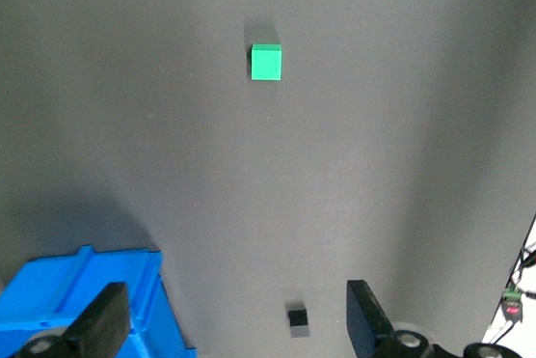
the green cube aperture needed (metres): 0.035
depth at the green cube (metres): 0.438
